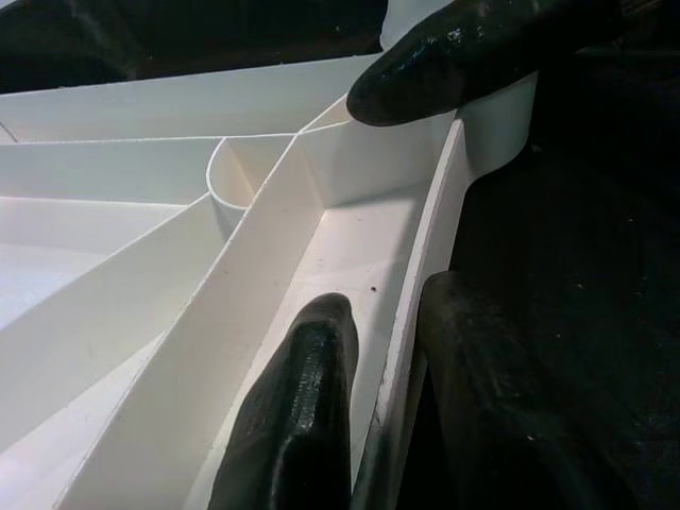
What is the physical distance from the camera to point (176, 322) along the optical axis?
0.105 metres

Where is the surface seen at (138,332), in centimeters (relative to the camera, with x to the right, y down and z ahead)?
(-7.2, 2.7, 15.0)

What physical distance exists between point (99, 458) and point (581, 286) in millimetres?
122

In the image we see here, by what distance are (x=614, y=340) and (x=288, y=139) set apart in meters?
0.124

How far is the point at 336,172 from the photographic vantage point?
0.172 meters

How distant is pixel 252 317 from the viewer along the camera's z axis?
0.136 m

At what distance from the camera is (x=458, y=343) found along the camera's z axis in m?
0.071

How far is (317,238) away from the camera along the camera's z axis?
172 millimetres

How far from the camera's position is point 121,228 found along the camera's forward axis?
0.682ft

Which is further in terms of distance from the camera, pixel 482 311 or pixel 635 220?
pixel 635 220

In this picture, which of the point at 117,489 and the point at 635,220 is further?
the point at 635,220

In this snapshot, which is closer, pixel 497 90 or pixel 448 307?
pixel 448 307

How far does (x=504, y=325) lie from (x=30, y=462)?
145mm

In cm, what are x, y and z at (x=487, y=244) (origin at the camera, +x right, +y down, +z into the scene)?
(4.4, -0.3, 13.4)

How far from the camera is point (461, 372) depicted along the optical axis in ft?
0.220

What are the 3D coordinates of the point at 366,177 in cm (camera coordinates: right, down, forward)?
(0.8, -3.1, 17.2)

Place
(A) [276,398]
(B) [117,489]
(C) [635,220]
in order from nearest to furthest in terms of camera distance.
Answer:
(A) [276,398] < (B) [117,489] < (C) [635,220]

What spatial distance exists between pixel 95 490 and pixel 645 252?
14.5 centimetres

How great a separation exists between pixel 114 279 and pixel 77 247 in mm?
86

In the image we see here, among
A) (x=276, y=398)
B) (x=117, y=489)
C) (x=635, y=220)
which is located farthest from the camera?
(x=635, y=220)

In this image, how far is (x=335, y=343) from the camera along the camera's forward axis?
7.3cm

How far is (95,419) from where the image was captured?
135 mm

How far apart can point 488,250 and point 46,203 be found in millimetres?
238
